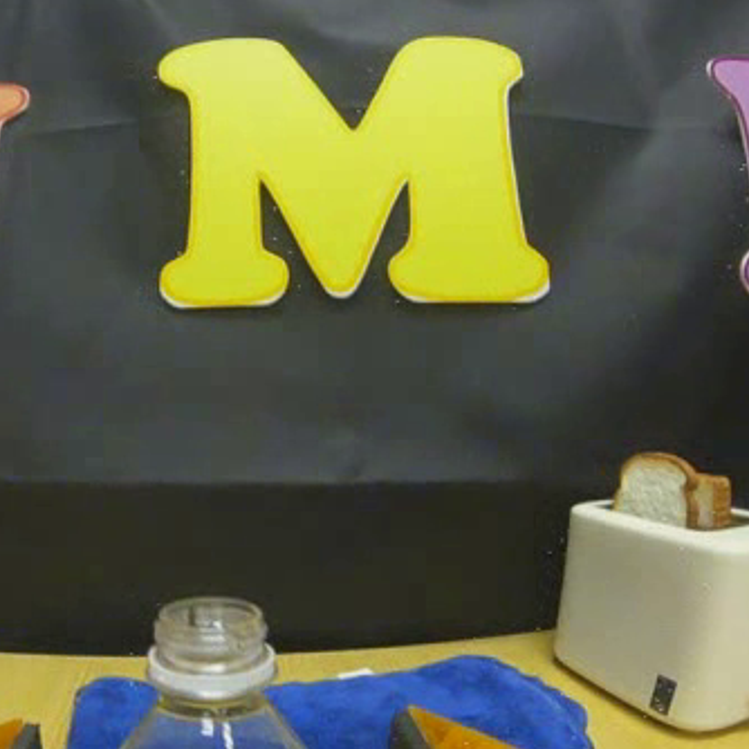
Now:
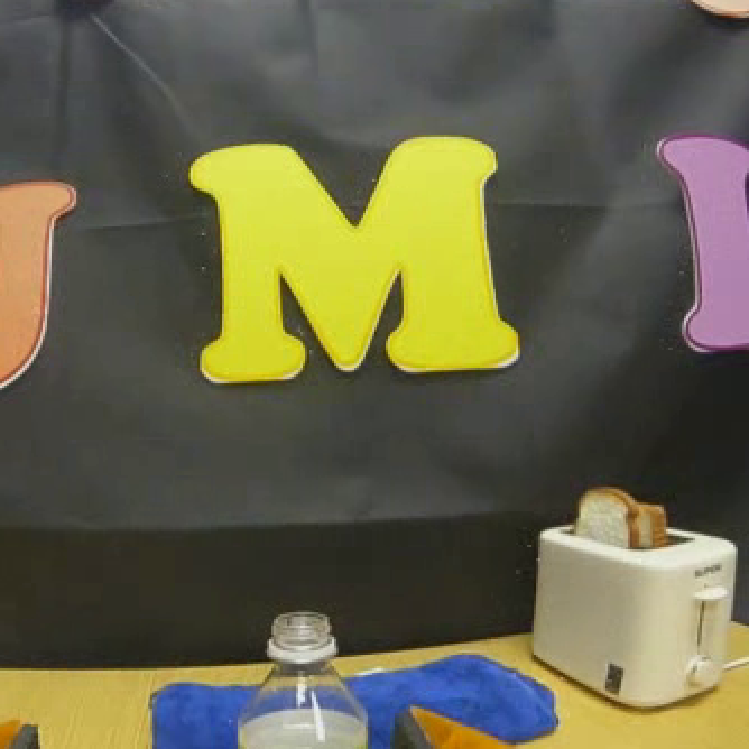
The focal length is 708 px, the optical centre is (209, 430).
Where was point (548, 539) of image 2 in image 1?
[582, 514]
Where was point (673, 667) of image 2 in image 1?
[739, 679]
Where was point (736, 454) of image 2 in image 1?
out of view
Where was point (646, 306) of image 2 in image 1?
[698, 242]
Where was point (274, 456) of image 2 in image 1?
[247, 400]
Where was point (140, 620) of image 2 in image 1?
[78, 595]
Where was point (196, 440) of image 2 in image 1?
[152, 377]
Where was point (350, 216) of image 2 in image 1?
[348, 117]
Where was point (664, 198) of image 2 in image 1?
[716, 124]
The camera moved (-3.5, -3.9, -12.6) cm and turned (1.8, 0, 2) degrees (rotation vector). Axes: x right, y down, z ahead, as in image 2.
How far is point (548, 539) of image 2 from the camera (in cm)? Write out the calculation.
Same point in image 1: (582, 514)
Lens distortion: too large to triangulate
Depth by eye ≈ 60.6 cm
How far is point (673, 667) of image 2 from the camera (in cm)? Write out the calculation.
Same point in image 1: (739, 679)
Lens distortion: too large to triangulate
Depth by eye ≈ 44.9 cm
